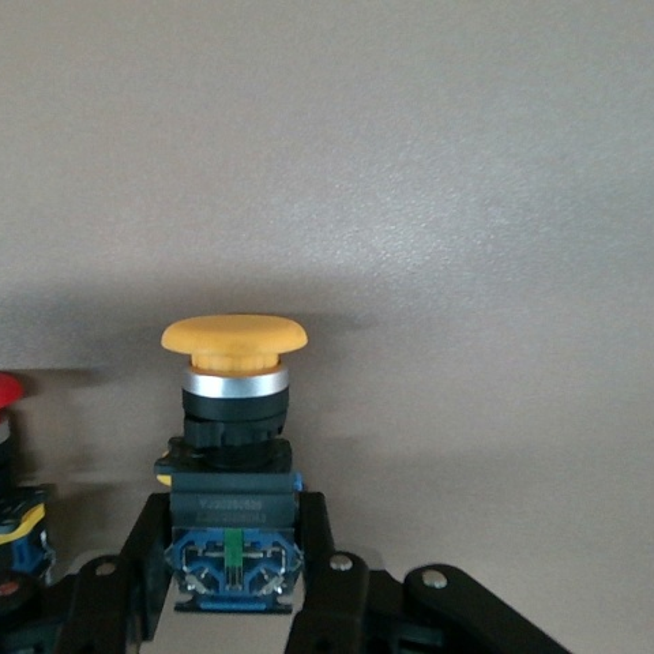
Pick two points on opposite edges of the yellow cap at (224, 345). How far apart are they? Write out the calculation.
Real size ≈ 3.8 cm
Opposite edges: (162, 345), (304, 345)
Size in the image = 304 - 162 = 142 px
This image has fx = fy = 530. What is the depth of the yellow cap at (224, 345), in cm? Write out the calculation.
Depth = focal length · real size / size in the image = 530 · 3.8 / 142 = 14.2 cm
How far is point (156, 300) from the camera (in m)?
0.162
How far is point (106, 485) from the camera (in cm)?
16.8
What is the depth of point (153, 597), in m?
0.129
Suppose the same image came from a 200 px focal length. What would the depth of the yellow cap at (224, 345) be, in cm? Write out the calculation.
Depth = focal length · real size / size in the image = 200 · 3.8 / 142 = 5.4 cm
